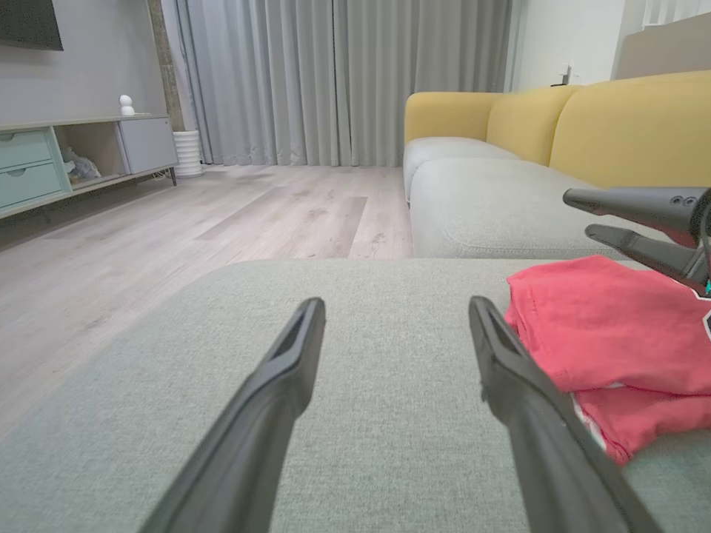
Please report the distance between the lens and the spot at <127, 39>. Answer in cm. Roughly 278.5 cm.
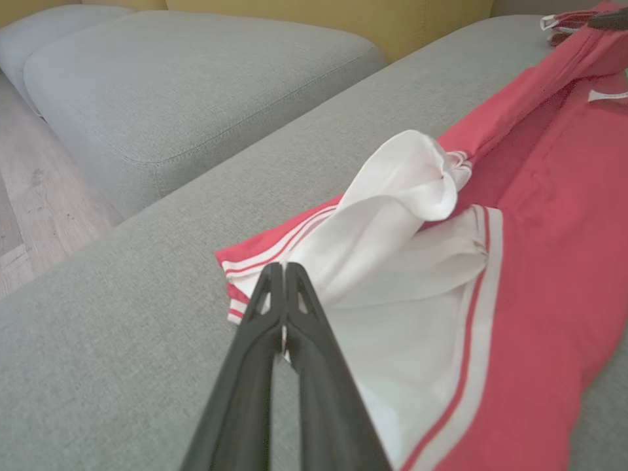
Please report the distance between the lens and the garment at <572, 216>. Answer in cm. Roughly 20.9 cm.
